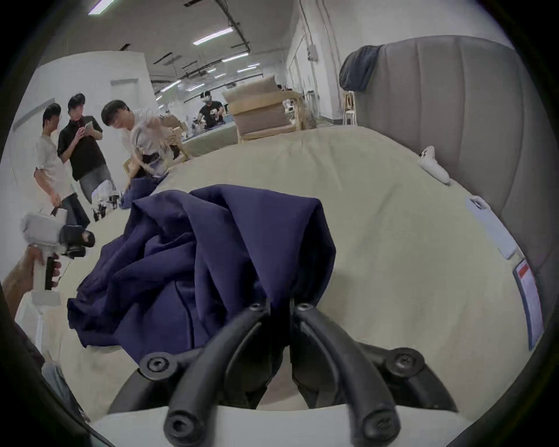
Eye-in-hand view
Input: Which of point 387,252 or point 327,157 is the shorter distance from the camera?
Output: point 387,252
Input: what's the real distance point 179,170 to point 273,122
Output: about 75.2 cm
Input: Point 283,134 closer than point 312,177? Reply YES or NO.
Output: NO
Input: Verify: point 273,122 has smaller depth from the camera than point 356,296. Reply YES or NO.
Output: NO
